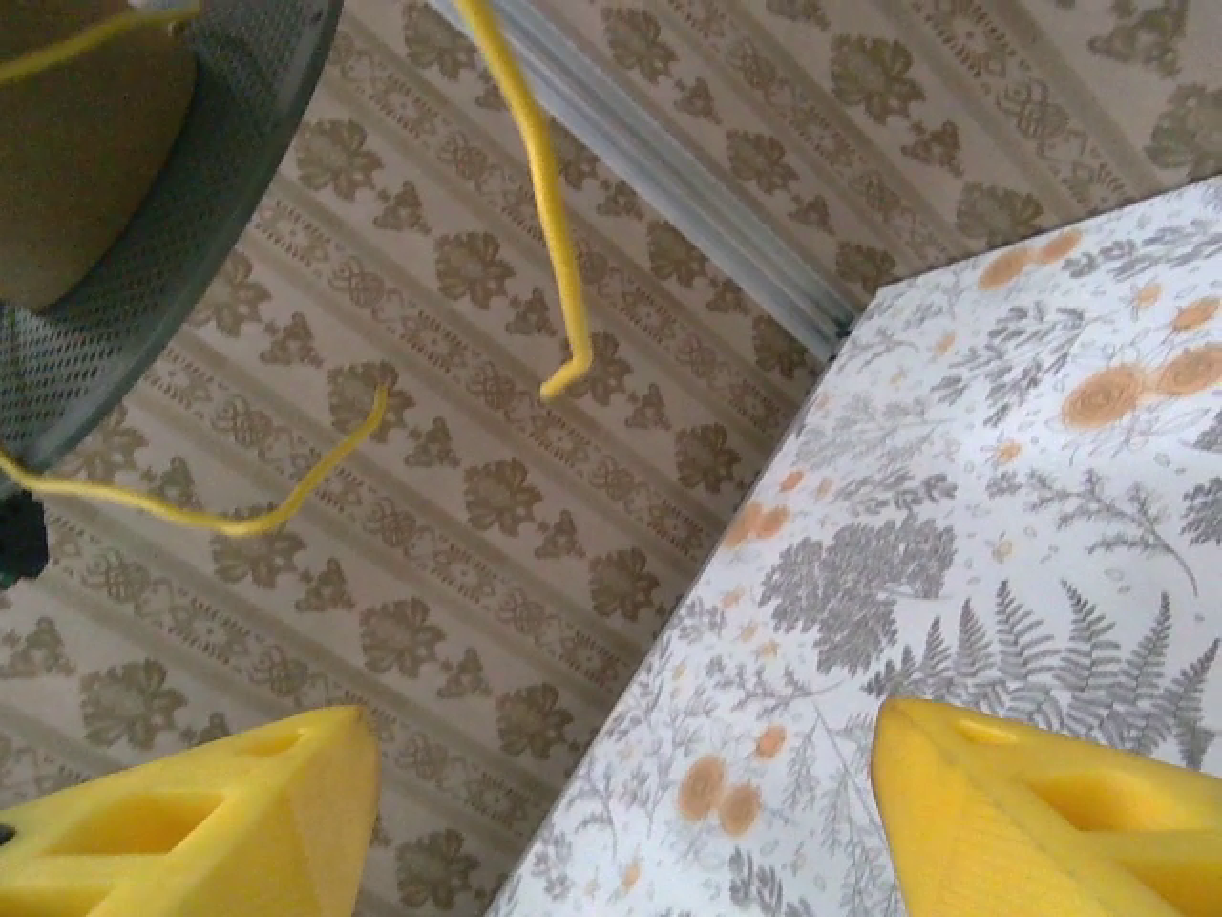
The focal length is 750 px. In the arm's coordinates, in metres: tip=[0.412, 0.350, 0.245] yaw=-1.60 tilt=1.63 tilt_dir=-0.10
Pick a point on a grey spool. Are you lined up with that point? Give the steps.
Grey spool: at (73, 358)
Spot straight below the gripper: below the image
Error right in the image ≈ -0.060 m
Error up in the image ≈ 0.090 m
Image right, in the arm's axes = (cos(yaw), sin(yaw)) = (cos(-1.60), sin(-1.60)) = (-0.029, -1.000)
Image up, in the arm's axes = (-sin(yaw), cos(yaw)) = (1.000, -0.029)
Move = error right × image right + error up × image up = -0.060 × (-0.029, -1.000) + 0.090 × (1.000, -0.029) = (0.092, 0.057) m
New position = tip + move = (0.412, 0.350) + (0.092, 0.057) = (0.504, 0.407) m
Distance to move = √(0.092² + 0.057²) = 0.108 m
Lined up (within 0.02 m)? 0.108 ≥ 0.02, so no
